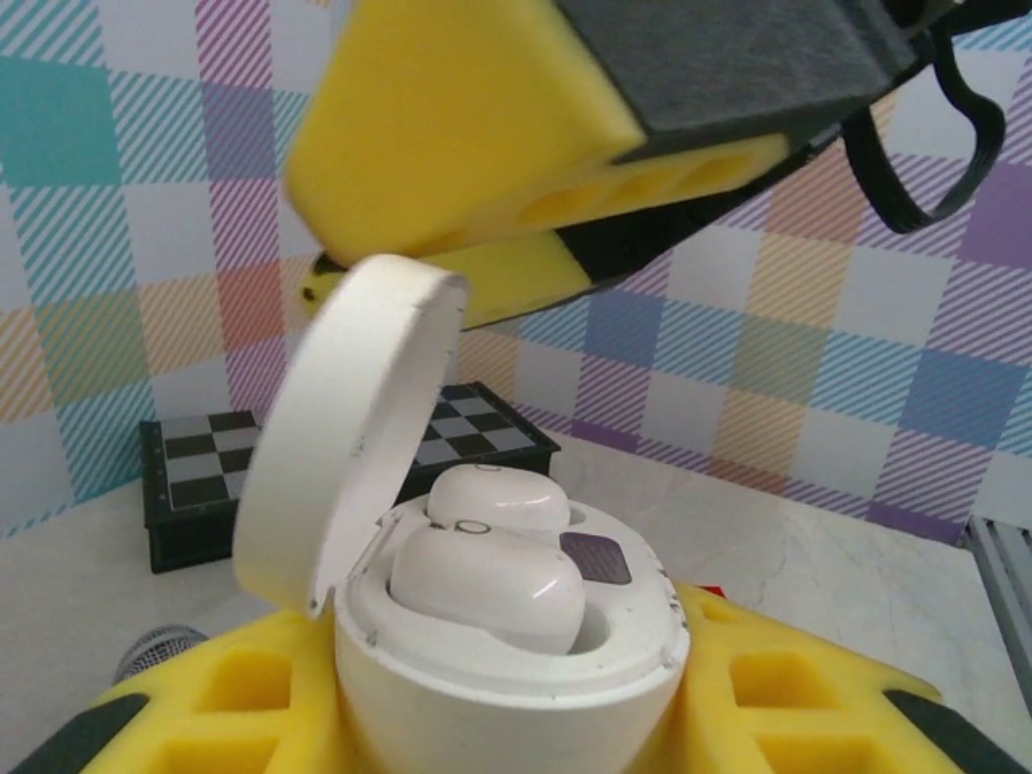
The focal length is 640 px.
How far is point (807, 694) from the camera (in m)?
0.065
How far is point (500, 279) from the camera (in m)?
0.136
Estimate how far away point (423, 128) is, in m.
0.067
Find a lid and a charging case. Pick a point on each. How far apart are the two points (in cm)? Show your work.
Lid: at (345, 426), depth ~ 5.5 cm
Charging case: at (442, 697), depth ~ 5.4 cm
Gap across the image ~ 2.5 cm
Depth gap = 5.5 - 5.4 = 0.1 cm
Distance = sqrt(gap across the image**2 + depth gap**2) = sqrt(2.5**2 + 0.1**2) = 2.5 cm
